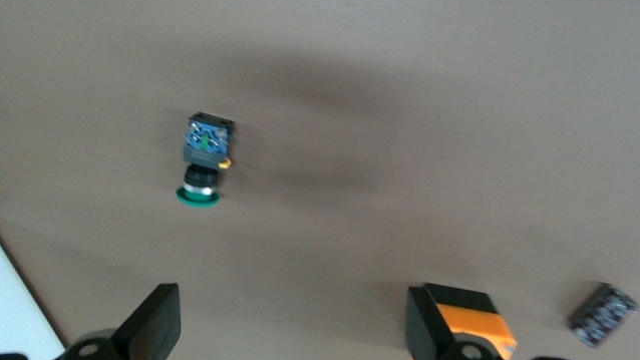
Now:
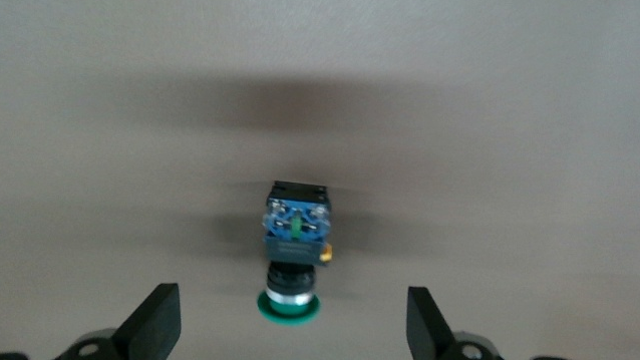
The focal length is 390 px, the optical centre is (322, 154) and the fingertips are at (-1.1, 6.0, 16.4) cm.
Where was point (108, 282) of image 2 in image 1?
[72, 163]
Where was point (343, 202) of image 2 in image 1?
[244, 133]
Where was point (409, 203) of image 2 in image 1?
[295, 142]
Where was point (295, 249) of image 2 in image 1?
[202, 156]
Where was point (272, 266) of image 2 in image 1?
[188, 167]
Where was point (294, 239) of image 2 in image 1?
[202, 150]
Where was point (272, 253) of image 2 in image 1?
[187, 156]
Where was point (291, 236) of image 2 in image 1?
[201, 147]
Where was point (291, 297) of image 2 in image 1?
[198, 188]
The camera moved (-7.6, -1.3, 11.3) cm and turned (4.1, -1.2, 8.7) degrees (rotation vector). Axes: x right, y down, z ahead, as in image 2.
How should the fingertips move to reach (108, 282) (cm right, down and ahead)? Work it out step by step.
Match in image 1: (72, 163)
Lens distortion: small
With the camera's turn undone = (72, 163) rotated by (-4.1, 1.2, -8.7) degrees = (88, 228)
Parallax in y = 228 − 282 = -54 px
Pixels from centre = 228 − 154 = 74 px
Depth = (focal length × move down − pixels from centre × move ahead) ÷ parallax = (390 × (-1.3) − 74 × 11.3) ÷ (-54) = (-507 − 836.2) ÷ (-54) = -1343.2 ÷ (-54) = 24.9 cm
Right of the camera ≈ -13.9 cm
Down from the camera ≈ 8.2 cm
Offset = (right, down, depth) − fingertips = (-13.9, 8.2, 24.9) − (-1.1, 6.0, 16.4) = (-12.8, 2.2, 8.5) cm
Between the fingers? no
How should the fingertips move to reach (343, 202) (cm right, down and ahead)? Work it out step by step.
Match in image 1: (244, 133)
Lens distortion: small
With the camera's turn undone = (244, 133) rotated by (-4.1, 1.2, -8.7) degrees = (252, 172)
Parallax in x = 252 − 343 = -91 px
Pixels from centre = 252 − 322 = -70 px
Depth = (focal length × move right − pixels from centre × move ahead) ÷ parallax = (390 × (-7.6) − (-70) × 11.3) ÷ (-91) = (-2964 − (-791)) ÷ (-91) = -2173 ÷ (-91) = 23.9 cm
Right of the camera = (x − centre x) × depth ÷ focal length = (343 − 322) × 23.9 ÷ 390 = 1.3 cm
Down from the camera = (y − centre y) × depth ÷ focal length = (202 − 154) × 23.9 ÷ 390 = 2.9 cm
Offset = (right, down, depth) − fingertips = (1.3, 2.9, 23.9) − (-1.1, 6.0, 16.4) = (2.4, -3.1, 7.5) cm
Between the fingers? no
